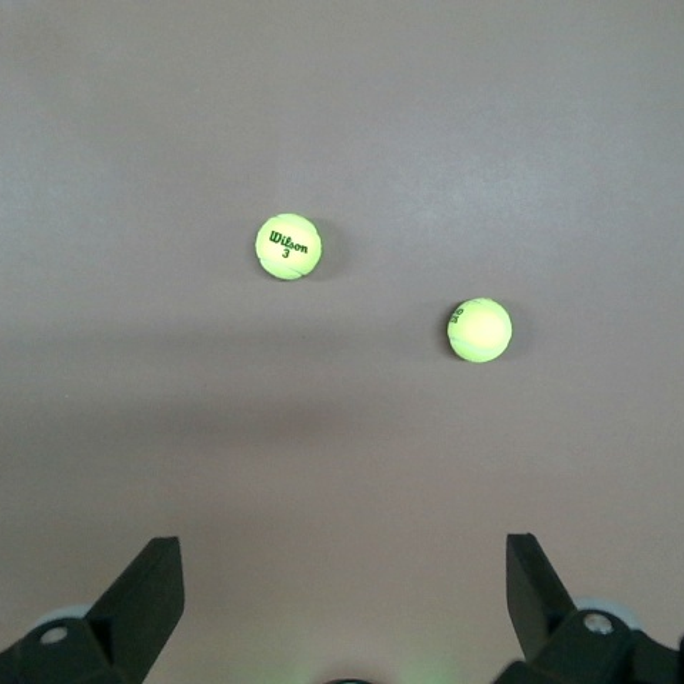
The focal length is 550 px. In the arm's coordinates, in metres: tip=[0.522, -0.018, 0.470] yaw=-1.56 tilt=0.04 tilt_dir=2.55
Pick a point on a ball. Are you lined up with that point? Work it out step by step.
Ball: at (287, 245)
Going straight down, the gripper lands at: (377, 333)
Error right in the picture: about -0.089 m
Error up in the picture: about 0.099 m
Picture right, in the arm's axes = (cos(yaw), sin(yaw)) = (cos(-1.56), sin(-1.56)) = (0.011, -1.000)
Picture up, in the arm's axes = (-sin(yaw), cos(yaw)) = (1.000, 0.011)
Move = error right * picture right + error up * picture up = -0.089 * (0.011, -1.000) + 0.099 * (1.000, 0.011) = (0.098, 0.090) m
Target = tip + move = (0.522, -0.018) + (0.098, 0.090) = (0.620, 0.072) m
Length of the move = sqrt(0.098^2 + 0.090^2) = 0.133 m
Lined up (within 0.02 m)? 0.133 >= 0.02, so no
